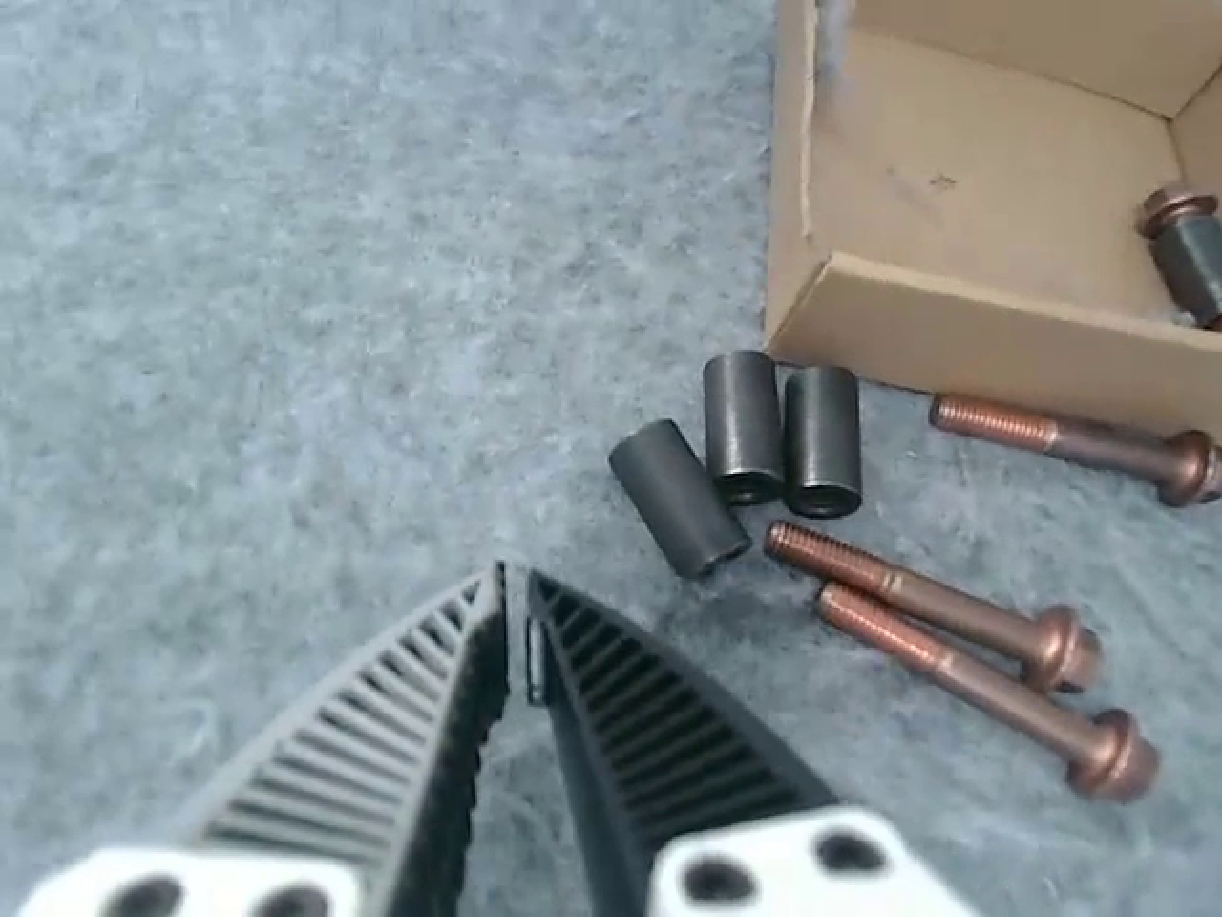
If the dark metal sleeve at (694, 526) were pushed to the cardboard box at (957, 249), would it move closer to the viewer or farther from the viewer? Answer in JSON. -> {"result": "farther"}
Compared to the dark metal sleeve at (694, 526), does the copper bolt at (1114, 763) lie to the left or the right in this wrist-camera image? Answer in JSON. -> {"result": "right"}
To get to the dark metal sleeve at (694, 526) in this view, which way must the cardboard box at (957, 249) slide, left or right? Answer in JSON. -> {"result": "left"}
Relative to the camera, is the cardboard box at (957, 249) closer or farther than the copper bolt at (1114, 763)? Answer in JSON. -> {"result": "farther"}
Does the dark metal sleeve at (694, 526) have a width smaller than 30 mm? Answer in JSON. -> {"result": true}
